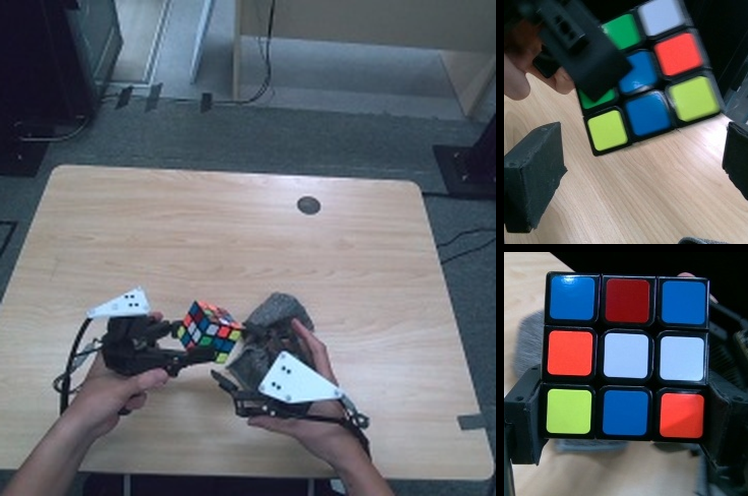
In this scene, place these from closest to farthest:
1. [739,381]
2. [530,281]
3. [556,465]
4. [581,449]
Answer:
[739,381] < [556,465] < [581,449] < [530,281]

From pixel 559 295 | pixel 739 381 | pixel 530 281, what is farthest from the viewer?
pixel 530 281

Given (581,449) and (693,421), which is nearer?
(693,421)

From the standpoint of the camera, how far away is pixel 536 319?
9.01 inches

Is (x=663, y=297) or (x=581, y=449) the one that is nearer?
(x=663, y=297)

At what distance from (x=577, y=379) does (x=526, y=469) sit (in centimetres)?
13.9

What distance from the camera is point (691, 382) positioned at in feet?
0.282

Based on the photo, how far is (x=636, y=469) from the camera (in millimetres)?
243

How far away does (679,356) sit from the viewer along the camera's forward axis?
8.6 centimetres

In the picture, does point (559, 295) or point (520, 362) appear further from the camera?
point (520, 362)

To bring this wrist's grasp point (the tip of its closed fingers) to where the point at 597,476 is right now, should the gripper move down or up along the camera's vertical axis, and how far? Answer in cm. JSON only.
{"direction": "down", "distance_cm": 9.1}

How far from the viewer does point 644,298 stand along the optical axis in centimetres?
8.3

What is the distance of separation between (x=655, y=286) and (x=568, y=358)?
1.63 inches

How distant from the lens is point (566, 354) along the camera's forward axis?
8.0 cm

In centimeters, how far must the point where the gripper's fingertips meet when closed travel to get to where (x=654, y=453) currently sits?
18.8

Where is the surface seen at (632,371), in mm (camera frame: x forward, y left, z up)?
(84, -2, 1)

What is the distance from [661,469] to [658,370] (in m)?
0.214

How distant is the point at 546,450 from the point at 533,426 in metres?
0.142

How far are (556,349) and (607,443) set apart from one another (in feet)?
0.585

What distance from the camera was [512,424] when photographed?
0.068m

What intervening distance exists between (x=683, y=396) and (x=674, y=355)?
16mm

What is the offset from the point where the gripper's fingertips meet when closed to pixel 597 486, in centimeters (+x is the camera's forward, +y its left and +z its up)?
(9.0, 2.0, -9.7)

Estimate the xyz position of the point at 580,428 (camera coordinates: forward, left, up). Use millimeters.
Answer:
(81, 17, -20)

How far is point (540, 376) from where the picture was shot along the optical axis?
3.47 inches

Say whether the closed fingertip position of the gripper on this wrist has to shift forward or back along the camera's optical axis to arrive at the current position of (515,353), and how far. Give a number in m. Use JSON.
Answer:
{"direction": "forward", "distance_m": 0.100}

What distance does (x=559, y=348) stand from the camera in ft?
0.262

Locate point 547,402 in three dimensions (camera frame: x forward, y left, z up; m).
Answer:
(0.079, 0.029, -0.010)
